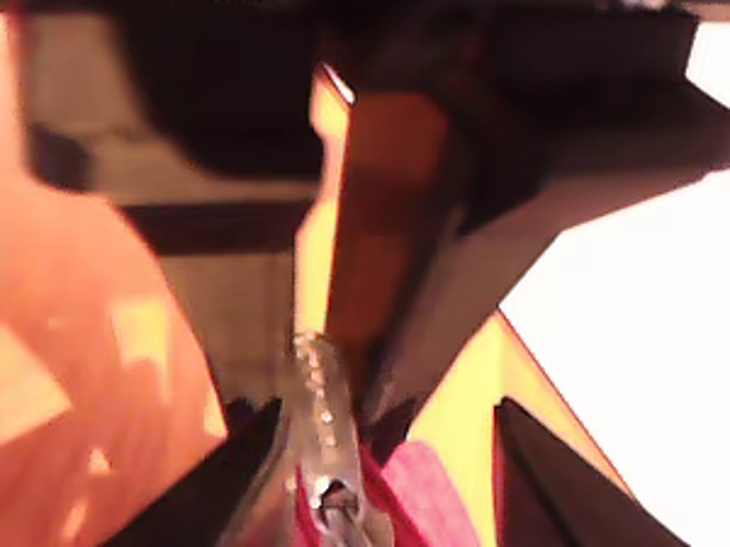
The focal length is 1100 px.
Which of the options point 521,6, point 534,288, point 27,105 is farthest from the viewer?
point 534,288

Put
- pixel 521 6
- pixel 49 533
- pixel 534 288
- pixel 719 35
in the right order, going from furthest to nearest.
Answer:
pixel 719 35, pixel 534 288, pixel 49 533, pixel 521 6

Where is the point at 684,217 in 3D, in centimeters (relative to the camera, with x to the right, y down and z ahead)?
(10.7, -1.9, 36.7)

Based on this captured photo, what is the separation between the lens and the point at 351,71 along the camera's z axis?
0.415ft

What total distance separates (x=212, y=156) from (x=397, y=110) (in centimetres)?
5.0

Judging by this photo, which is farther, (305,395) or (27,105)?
(305,395)

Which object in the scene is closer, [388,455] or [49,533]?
[388,455]

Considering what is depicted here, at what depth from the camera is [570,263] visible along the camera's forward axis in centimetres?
34.0

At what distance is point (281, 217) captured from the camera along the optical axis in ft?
0.396

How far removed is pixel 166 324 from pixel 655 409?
0.496ft

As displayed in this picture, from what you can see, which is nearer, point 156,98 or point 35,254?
point 156,98

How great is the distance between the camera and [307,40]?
10.9 cm

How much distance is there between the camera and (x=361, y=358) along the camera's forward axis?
0.523ft

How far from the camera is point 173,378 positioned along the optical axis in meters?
0.274

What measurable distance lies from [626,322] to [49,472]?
178 mm

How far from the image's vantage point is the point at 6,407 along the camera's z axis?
10.02 inches

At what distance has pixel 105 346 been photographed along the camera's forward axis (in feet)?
0.883

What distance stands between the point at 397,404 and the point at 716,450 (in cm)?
21.1

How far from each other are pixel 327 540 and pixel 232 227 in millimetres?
52

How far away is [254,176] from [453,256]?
0.124ft

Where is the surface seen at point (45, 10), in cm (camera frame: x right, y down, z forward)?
(-2.9, -2.4, 10.0)

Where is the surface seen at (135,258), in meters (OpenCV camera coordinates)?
(-0.058, -0.004, 0.280)

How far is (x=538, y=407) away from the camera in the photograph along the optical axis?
1.043 ft
